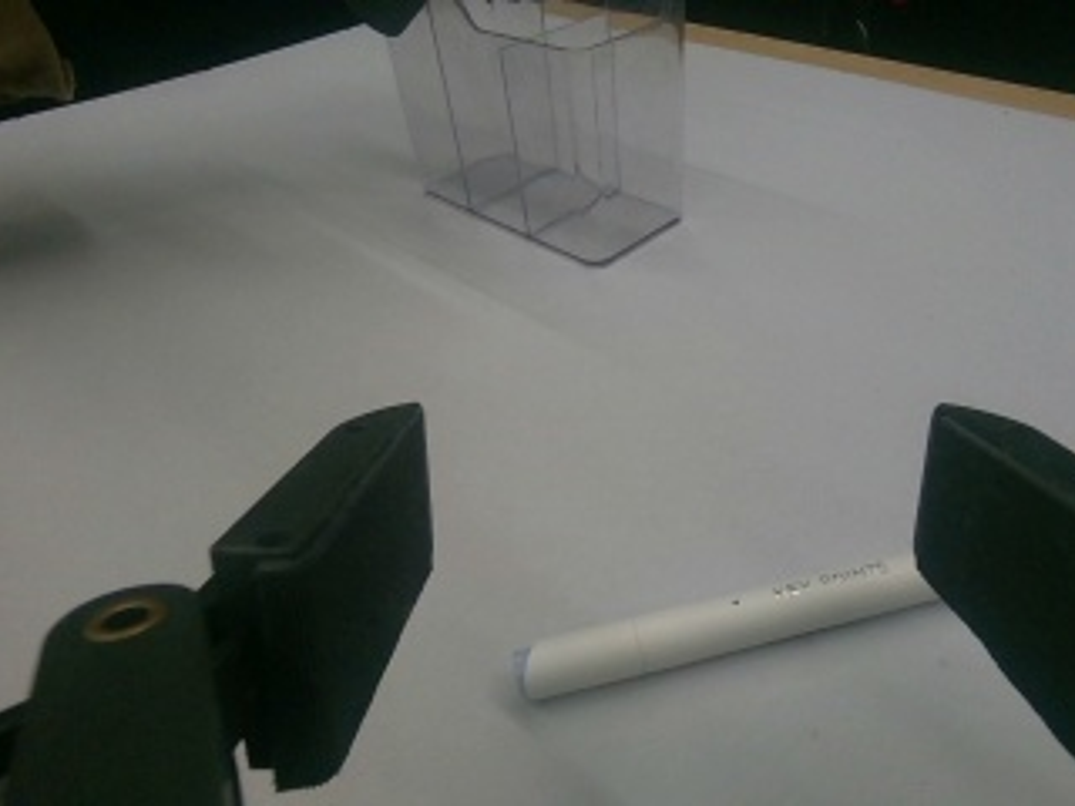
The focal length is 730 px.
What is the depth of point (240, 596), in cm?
6.4
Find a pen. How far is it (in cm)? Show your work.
Location: (727, 633)
Edges: (719, 600), (732, 652)
Size in pixels = sqrt((732 - 719)^2 + (652 - 600)^2) = 54 px
True size ≈ 1.2 cm
Depth = focal length * true size / size in pixels = 730 * 1.2 / 54 = 16.2 cm
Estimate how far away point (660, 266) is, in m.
0.302
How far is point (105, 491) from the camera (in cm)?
22.0
